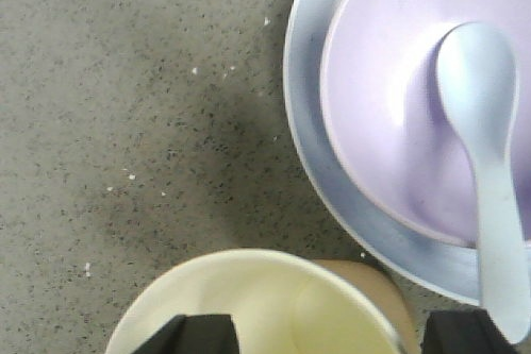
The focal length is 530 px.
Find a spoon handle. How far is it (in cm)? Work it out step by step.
Position in the image: (502, 258)
Edges: (478, 253), (523, 249)
Size in the image = √((523 − 478)² + (253 − 249)²) = 45 px
Real size ≈ 1.6 cm
Distance = focal length × real size ÷ size in the image = 530 × 1.6 ÷ 45 = 18.8 cm
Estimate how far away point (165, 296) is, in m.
0.142
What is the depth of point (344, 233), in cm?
26.3
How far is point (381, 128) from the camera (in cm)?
24.3
